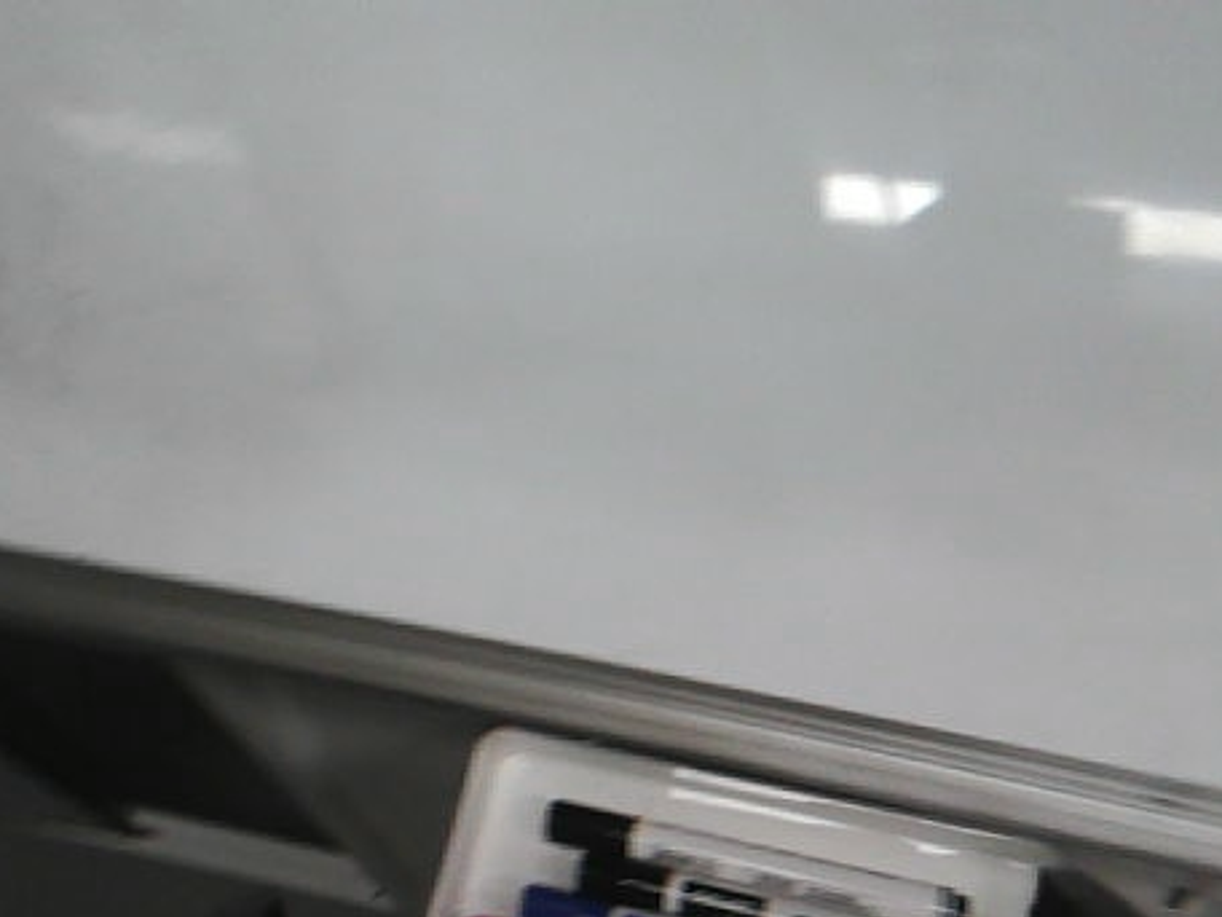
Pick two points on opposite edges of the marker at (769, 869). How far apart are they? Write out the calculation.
Actual span ≈ 14.4 cm
Endpoints: (549, 817), (969, 916)
Span in the image = √((969 - 549)² + (916 - 817)²) = 432 px
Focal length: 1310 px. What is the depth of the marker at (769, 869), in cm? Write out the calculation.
Distance = focal length × actual span / span in the image = 1310 × 14.4 / 432 = 43.7 cm
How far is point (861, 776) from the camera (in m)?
0.292
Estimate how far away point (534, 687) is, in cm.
30.6
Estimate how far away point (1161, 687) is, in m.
0.273
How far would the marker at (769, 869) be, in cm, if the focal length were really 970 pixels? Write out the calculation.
Distance = focal length × actual span / span in the image = 970 × 14.4 / 432 = 32.3 cm
